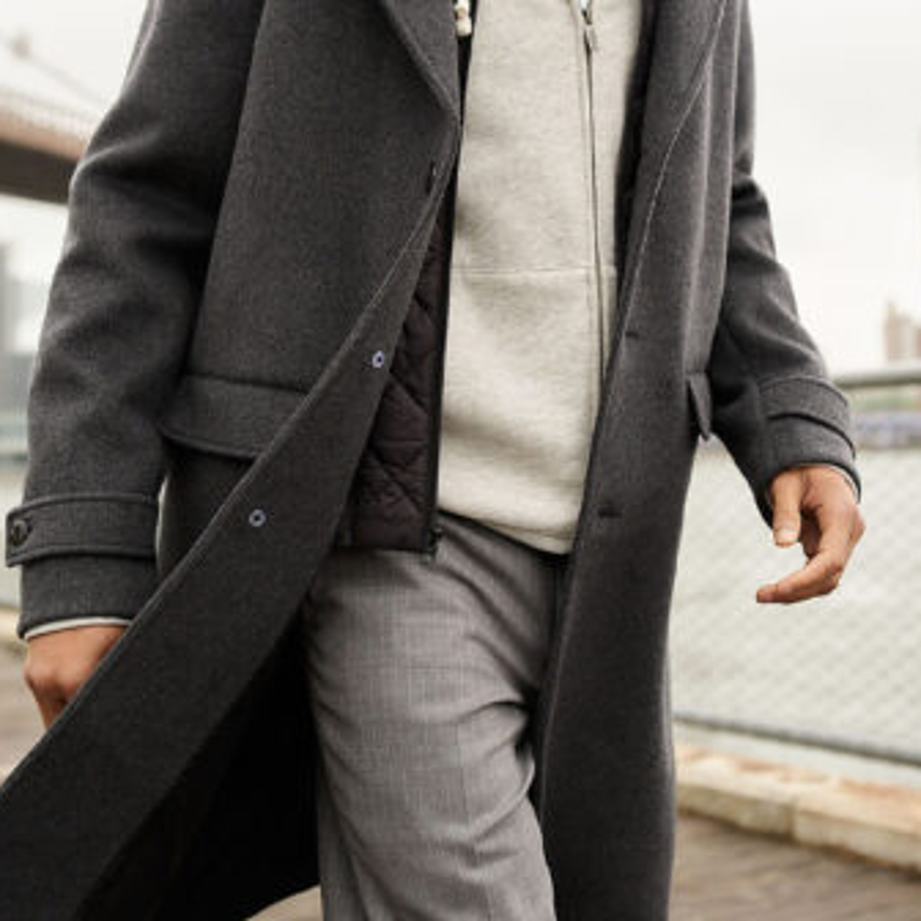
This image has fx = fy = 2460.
From where the picture was taken, the hoodie zipper is about 7 feet away.
The image puts the coat lapel seen at (683, 23) at a depth of 7 feet.
The depth of point (105, 330) is 6 feet.
